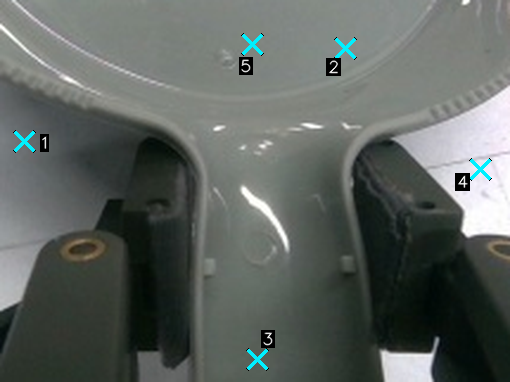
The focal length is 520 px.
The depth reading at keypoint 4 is 14.9cm.
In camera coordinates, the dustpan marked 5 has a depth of 13.2cm.
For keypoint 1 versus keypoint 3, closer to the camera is keypoint 3.
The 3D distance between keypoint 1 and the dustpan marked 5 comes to 6.1cm.
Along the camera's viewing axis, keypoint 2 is 13.7cm out.
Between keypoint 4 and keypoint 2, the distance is 5.2cm.
